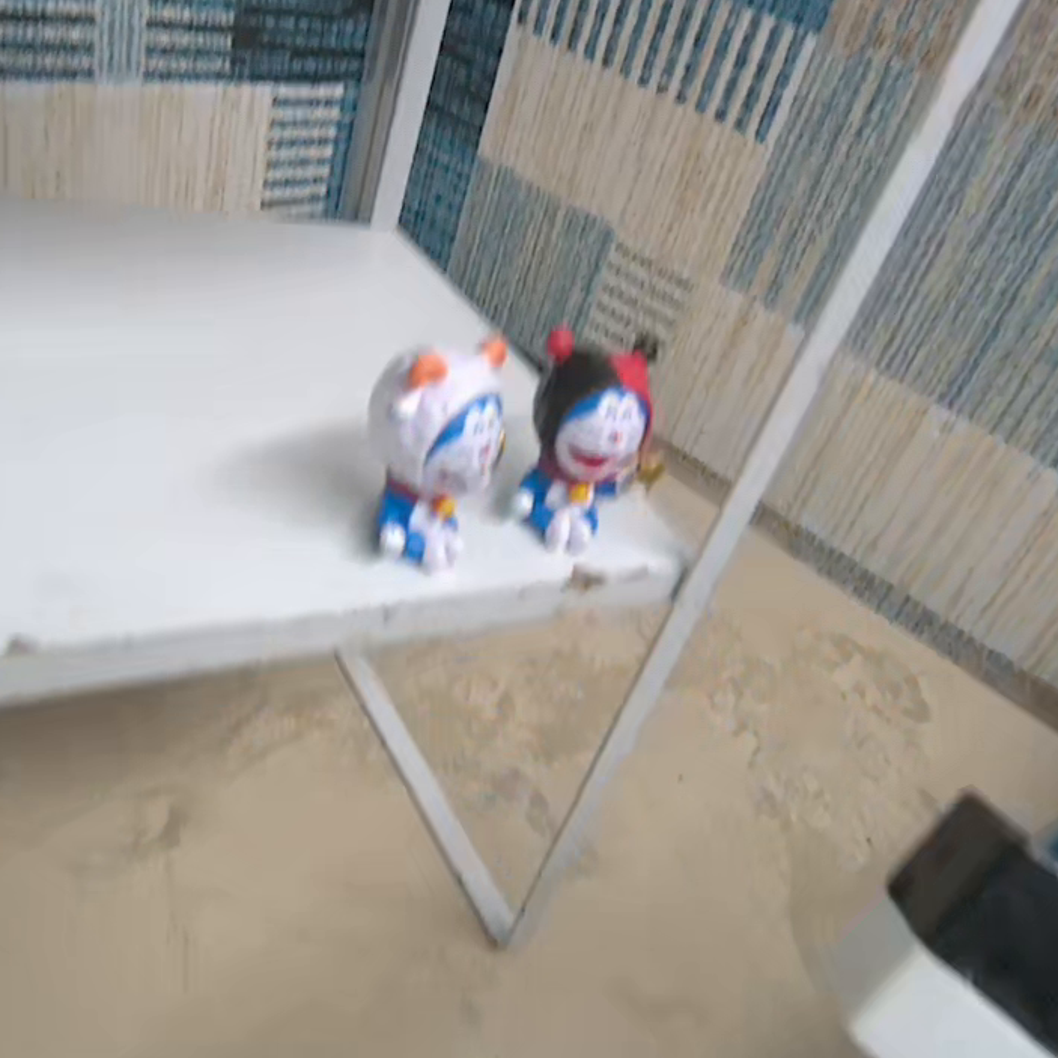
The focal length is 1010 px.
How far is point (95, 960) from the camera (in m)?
0.32
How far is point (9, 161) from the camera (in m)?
0.60
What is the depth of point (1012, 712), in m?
0.57
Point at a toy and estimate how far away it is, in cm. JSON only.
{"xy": [437, 396], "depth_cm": 20.9}
